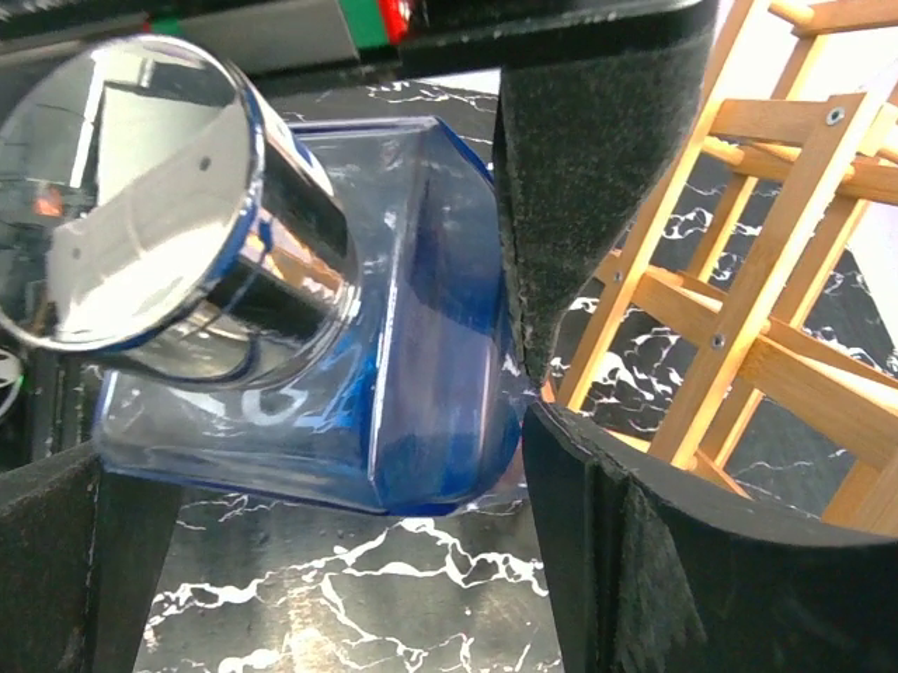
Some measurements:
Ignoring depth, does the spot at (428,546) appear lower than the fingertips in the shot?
yes
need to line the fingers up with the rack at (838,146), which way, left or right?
right
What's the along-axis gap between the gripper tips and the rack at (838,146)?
13.4 centimetres
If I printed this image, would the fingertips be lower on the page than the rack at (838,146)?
yes
